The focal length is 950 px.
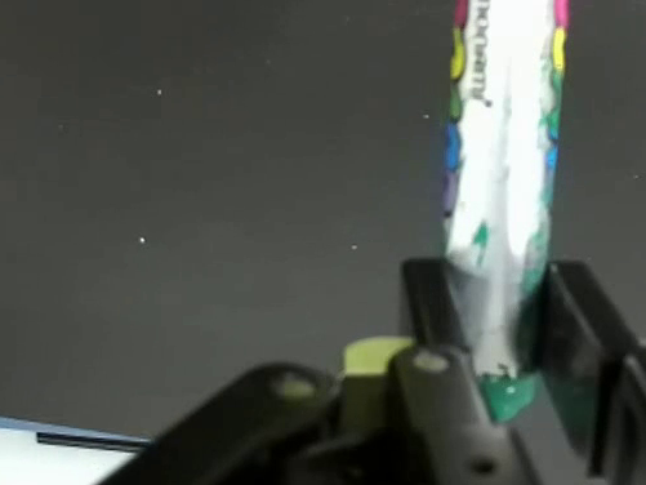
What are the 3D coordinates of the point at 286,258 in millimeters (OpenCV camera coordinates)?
(-14, 6, 370)

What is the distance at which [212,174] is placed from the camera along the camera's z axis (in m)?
0.347

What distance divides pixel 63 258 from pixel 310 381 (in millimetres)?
280

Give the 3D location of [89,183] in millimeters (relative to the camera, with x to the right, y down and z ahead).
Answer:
(-88, -22, 356)

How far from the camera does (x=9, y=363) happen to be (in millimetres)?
428

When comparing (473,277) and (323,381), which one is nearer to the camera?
(323,381)

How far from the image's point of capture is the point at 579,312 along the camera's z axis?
147mm

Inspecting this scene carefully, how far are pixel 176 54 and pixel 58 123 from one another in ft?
0.180

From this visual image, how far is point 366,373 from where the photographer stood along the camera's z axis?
13.5 cm

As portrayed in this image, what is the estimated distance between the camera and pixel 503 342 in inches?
6.37

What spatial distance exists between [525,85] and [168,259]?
24.7 centimetres

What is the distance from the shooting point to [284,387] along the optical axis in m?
0.120

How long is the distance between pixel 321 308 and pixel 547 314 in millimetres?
225

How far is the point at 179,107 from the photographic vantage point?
0.330m

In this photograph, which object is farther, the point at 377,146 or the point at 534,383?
the point at 377,146

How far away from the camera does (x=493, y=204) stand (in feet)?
0.511

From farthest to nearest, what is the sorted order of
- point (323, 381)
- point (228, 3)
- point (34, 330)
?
point (34, 330) → point (228, 3) → point (323, 381)

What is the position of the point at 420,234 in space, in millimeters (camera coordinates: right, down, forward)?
(37, -3, 355)

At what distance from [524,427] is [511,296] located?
27.9 centimetres

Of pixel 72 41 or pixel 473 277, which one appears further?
pixel 72 41

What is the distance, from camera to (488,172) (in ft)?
0.507

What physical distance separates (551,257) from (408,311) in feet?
0.703

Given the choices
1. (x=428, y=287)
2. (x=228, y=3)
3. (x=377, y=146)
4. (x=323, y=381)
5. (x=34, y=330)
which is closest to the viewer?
(x=323, y=381)
